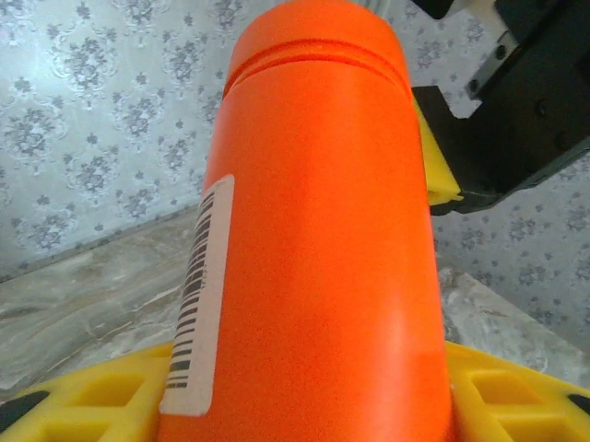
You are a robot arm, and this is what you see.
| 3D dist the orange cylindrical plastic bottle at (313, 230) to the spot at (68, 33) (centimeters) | 38.9 |
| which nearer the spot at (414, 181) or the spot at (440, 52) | spot at (414, 181) |
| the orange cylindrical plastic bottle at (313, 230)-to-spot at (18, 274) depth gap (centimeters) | 36.4 |
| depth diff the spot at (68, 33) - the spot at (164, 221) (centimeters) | -22.2 |
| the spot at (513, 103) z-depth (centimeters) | 14.5 |
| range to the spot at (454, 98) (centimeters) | 62.5 |
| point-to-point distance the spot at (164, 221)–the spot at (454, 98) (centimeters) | 52.7 |
